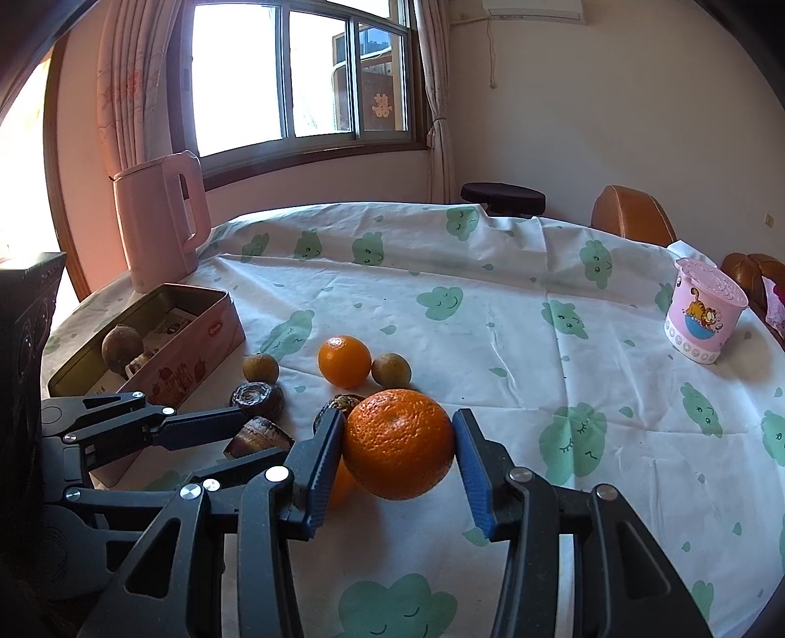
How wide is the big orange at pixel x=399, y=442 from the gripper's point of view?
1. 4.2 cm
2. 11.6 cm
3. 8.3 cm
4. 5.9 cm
1
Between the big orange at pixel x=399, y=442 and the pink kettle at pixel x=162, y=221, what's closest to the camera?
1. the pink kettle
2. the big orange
2
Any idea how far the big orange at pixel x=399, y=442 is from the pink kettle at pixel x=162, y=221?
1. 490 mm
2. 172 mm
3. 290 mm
1
